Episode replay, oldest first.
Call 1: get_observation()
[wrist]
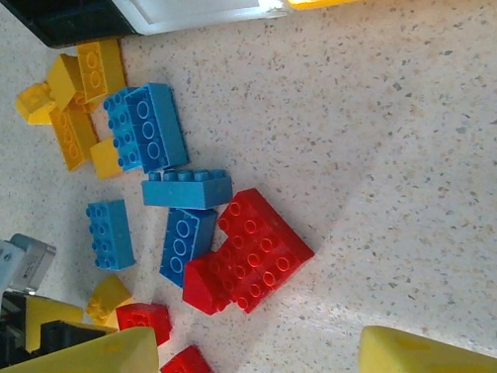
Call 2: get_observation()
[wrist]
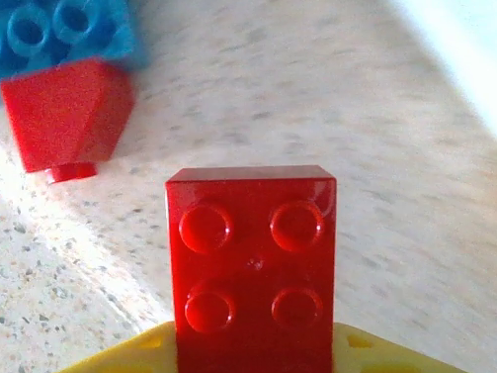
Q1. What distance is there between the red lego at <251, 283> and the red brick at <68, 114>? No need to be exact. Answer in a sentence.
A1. I'd say 0.08 meters.

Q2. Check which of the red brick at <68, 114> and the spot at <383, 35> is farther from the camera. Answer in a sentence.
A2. The spot at <383, 35> is further.

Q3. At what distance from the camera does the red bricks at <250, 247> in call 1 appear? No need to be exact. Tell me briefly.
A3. Approximately 0.26 meters.

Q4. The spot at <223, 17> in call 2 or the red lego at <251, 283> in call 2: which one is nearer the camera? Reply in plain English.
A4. The red lego at <251, 283> in call 2, by the look of it.

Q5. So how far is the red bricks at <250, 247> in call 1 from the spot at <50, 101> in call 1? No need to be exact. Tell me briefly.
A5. Just about 0.26 meters.

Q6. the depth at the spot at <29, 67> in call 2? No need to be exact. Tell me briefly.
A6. Depth: 0.13 meters.

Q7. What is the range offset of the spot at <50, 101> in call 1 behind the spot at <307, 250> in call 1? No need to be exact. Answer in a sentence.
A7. That's about 0.13 meters.

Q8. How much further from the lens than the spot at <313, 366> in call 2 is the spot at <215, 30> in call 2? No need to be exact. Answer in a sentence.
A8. My estimate is 0.08 meters.

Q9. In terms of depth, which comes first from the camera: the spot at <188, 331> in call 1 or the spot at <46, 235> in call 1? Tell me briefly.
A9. The spot at <188, 331> in call 1, it seems.

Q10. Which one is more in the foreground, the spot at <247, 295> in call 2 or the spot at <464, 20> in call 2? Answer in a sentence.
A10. The spot at <247, 295> in call 2 is closer.

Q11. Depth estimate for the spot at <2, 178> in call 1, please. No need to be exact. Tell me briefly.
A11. 0.51 meters, roughly.

